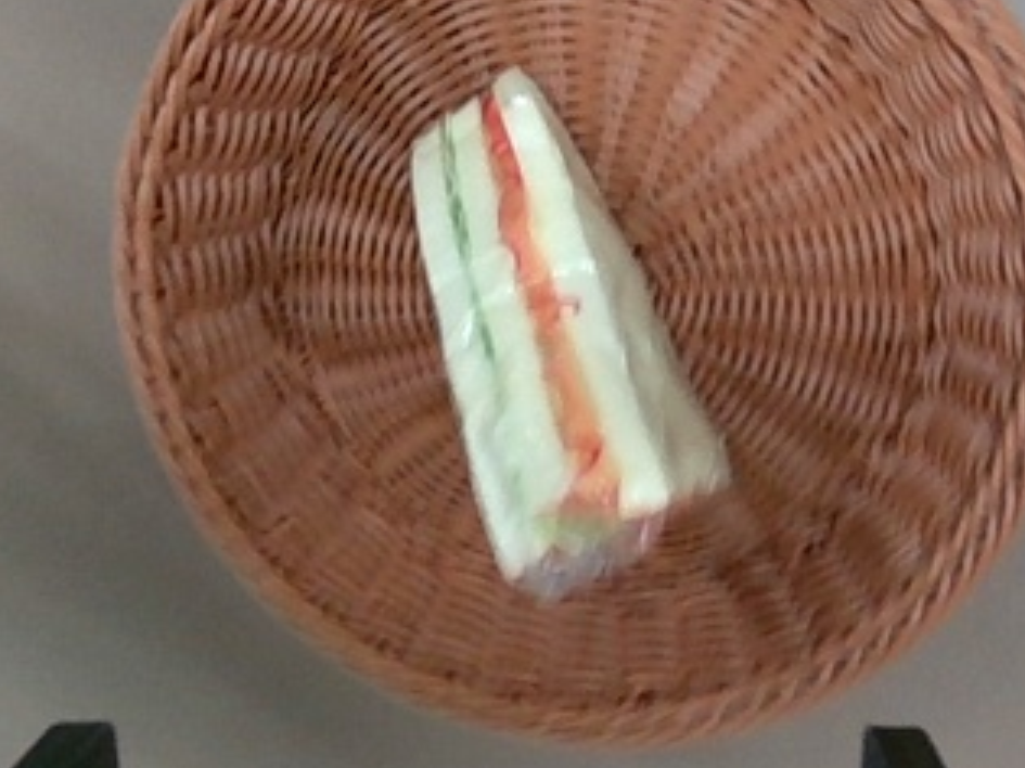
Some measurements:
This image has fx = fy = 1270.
If a label said the sandwich is longer than the basket at (912, 161), would the label be inaccurate? Yes
Which would need the larger protective sleeve, the sandwich or the basket at (912, 161)? The basket
